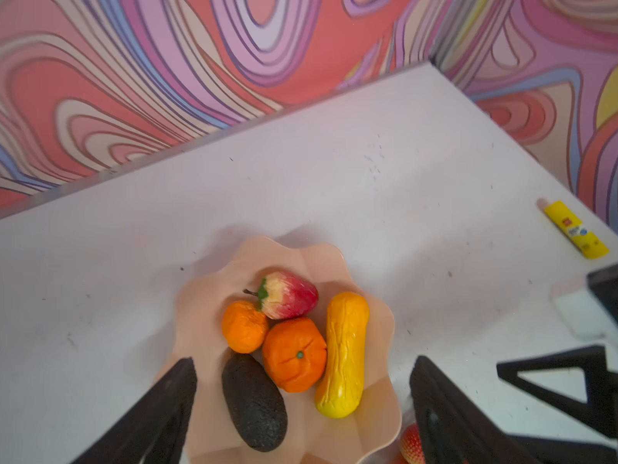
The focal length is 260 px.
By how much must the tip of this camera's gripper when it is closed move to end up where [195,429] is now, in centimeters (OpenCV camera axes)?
(-10.6, 13.0, 15.5)

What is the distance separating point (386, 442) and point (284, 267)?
0.642ft

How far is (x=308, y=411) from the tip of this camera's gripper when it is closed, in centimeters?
24.4

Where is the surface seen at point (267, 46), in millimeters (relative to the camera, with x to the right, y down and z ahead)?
(-70, -288, 423)

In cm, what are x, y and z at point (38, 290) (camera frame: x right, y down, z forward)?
(-35.2, 7.1, 32.2)

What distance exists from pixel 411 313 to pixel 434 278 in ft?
0.213

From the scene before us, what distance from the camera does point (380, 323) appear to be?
0.990 feet

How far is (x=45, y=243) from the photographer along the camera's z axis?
0.347 m

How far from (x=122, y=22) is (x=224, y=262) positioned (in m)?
0.308

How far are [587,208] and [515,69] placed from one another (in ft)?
0.957

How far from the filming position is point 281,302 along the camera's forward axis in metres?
0.291

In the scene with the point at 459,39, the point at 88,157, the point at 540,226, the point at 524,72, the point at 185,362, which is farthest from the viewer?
the point at 459,39

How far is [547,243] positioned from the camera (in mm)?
445

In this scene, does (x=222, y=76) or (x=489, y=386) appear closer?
(x=489, y=386)

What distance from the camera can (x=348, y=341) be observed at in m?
0.275

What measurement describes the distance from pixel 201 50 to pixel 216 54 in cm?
2.3

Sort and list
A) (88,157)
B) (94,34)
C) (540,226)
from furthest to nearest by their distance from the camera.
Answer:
(540,226), (88,157), (94,34)

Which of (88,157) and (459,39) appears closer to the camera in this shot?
(88,157)

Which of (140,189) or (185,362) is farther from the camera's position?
(140,189)

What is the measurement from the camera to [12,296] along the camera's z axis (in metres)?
0.316

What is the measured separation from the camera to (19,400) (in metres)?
0.275

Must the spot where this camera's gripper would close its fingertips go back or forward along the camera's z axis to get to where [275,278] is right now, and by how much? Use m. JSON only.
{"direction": "forward", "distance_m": 0.205}

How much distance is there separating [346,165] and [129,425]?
0.448 meters

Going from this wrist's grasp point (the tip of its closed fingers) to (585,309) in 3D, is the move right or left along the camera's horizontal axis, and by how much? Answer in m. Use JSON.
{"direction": "right", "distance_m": 0.175}

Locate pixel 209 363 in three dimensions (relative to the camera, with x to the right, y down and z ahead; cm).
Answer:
(-11.4, 14.0, 29.2)

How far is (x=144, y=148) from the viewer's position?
43.6 centimetres

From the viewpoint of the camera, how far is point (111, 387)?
0.291 m
